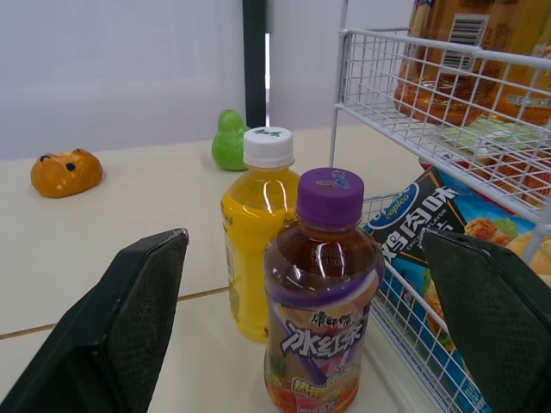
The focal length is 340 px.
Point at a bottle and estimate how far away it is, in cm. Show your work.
Location: (324, 264)
Edges: (266, 290), (375, 290)
Size in the image = 375 - 266 = 109 px
Real size ≈ 5.2 cm
Depth = focal length × real size / size in the image = 340 × 5.2 / 109 = 16.2 cm
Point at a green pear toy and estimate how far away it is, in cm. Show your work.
Location: (228, 139)
Edges: (228, 170), (232, 110)
Size in the image = √((232 - 228)² + (170 - 110)²) = 60 px
Real size ≈ 8.6 cm
Depth = focal length × real size / size in the image = 340 × 8.6 / 60 = 48.7 cm
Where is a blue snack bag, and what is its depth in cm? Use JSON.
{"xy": [436, 201], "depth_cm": 24.7}
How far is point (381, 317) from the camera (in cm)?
27.2
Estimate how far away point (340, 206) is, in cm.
14.4
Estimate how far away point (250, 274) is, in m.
0.222
